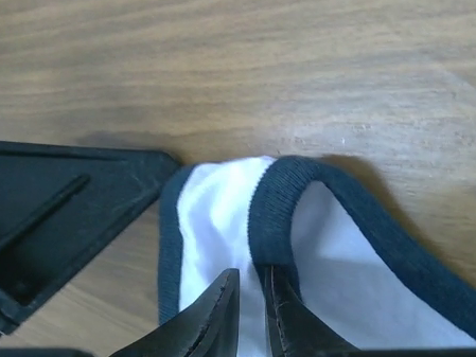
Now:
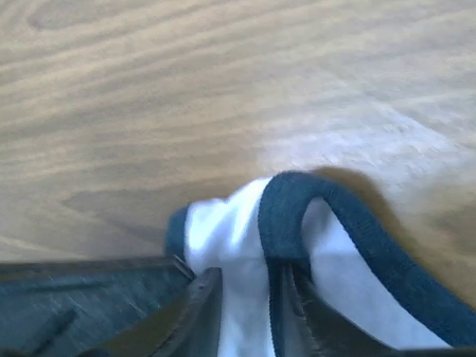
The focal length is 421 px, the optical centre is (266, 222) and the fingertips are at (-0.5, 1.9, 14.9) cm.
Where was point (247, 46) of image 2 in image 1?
out of view
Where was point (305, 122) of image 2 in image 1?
[350, 76]
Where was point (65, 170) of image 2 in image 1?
[82, 107]
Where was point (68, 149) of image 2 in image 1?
[90, 86]
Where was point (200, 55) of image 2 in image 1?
out of view
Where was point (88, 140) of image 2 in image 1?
[114, 77]
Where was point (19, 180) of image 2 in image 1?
[34, 114]
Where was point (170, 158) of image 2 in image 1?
[199, 103]
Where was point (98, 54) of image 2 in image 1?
out of view
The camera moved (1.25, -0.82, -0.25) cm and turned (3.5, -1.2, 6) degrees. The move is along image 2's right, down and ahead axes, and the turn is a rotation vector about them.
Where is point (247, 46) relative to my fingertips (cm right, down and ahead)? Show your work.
In image 1: out of view, so can't triangulate
Depth by eye ≈ 14.6 cm
Right of the camera = (x - centre x) · depth / focal length = (247 - 266) · 14.6 / 421 = -0.7 cm
Down from the camera = (y - centre y) · depth / focal length = (46 - 222) · 14.6 / 421 = -6.1 cm
From the fingertips = (right, down, depth) - fingertips = (-0.7, -6.1, 14.6) - (-0.5, 1.9, 14.9) = (-0.2, -8.0, -0.3) cm
Is that point where the fingertips would close? no
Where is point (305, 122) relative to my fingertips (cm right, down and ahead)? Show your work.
In image 1: (350, 76)
Lens distortion: small
Corrected for the turn = (350, 76) rotated by (-3.5, 1.2, -6) degrees = (343, 95)
Parallax in x = 343 - 305 = 38 px
Pixels from centre = 343 - 266 = 77 px
Depth = (focal length · move right - pixels from centre · move ahead) / parallax = (421 · 1.25 - 77 · (-0.25)) / 38 = (526.25 - (-19.25)) / 38 = 545.5 / 38 = 14.4 cm
Right of the camera = (x - centre x) · depth / focal length = (305 - 266) · 14.4 / 421 = 1.3 cm
Down from the camera = (y - centre y) · depth / focal length = (122 - 222) · 14.4 / 421 = -3.4 cm
From the fingertips = (right, down, depth) - fingertips = (1.3, -3.4, 14.4) - (-0.5, 1.9, 14.9) = (1.8, -5.3, -0.5) cm
Is that point where the fingertips would close? no
